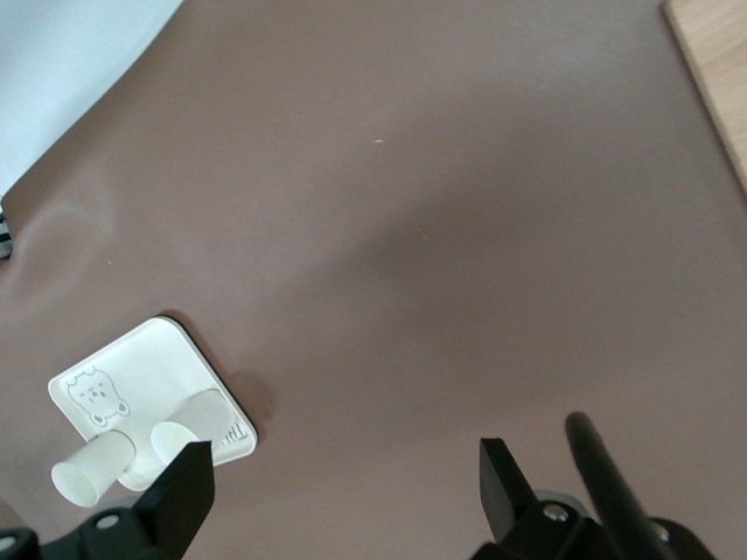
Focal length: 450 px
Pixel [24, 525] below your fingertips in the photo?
yes
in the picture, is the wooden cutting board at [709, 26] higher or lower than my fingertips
higher
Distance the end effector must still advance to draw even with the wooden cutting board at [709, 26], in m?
0.165 metres
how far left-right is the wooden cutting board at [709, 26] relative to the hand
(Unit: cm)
right 23.8 centimetres
